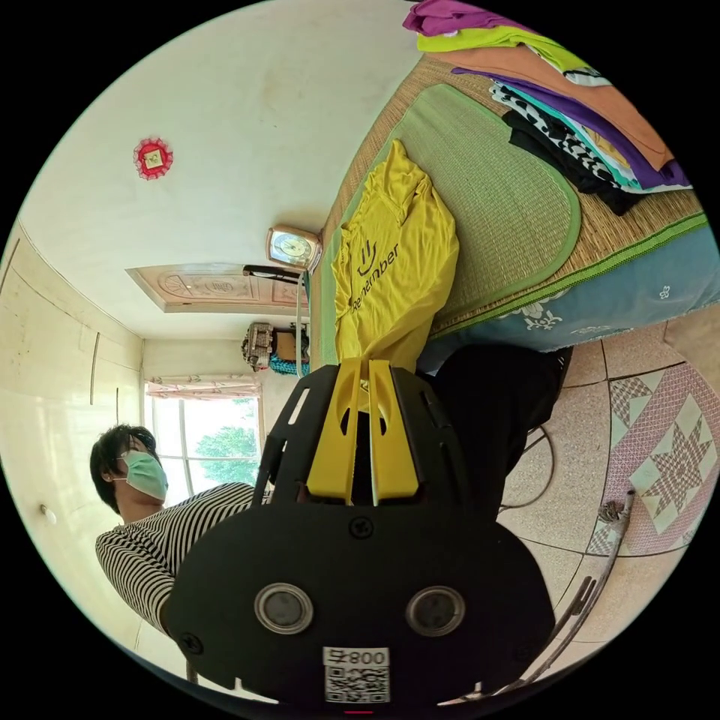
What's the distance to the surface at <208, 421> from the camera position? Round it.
About 267 cm.
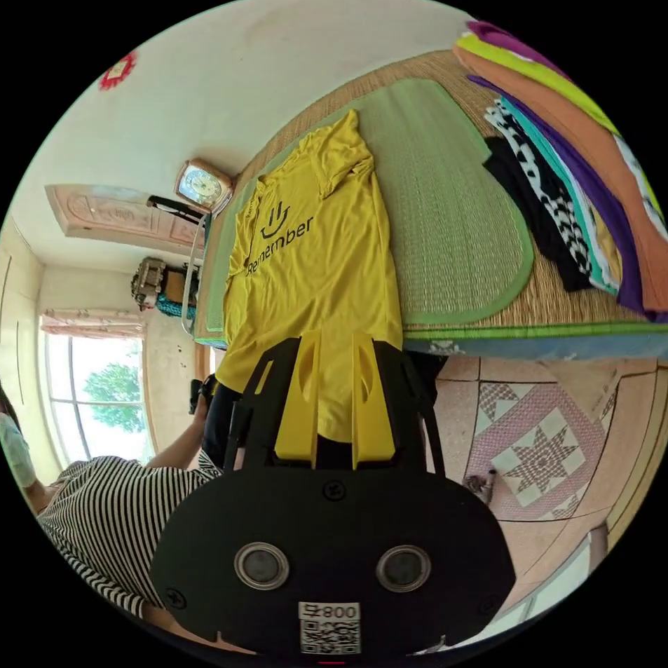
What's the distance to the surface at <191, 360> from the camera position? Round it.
About 243 cm.
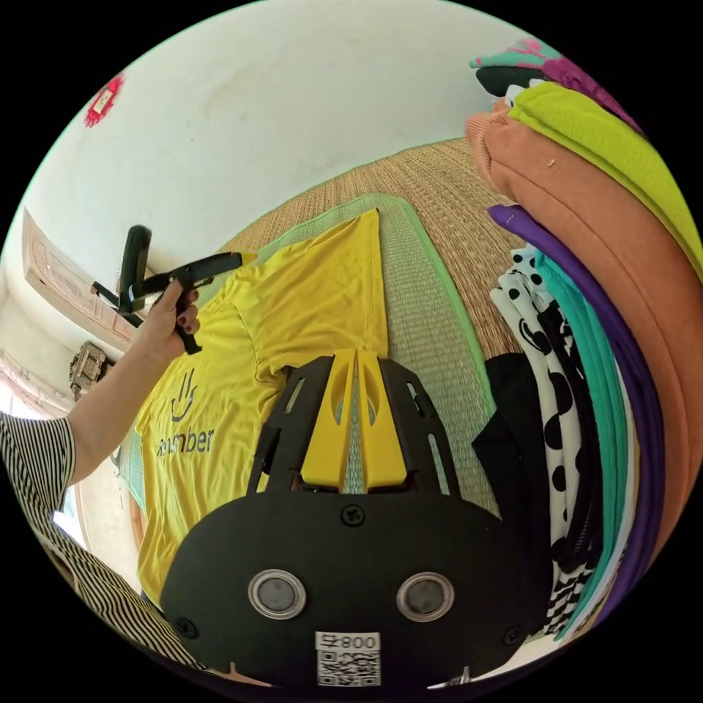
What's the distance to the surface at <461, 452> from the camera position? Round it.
About 13 cm.
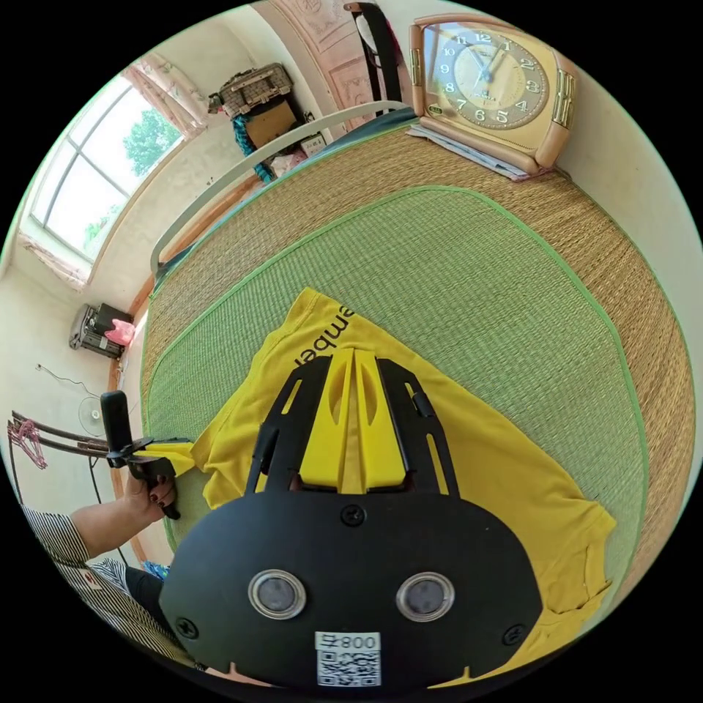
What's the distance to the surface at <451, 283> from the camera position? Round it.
About 17 cm.
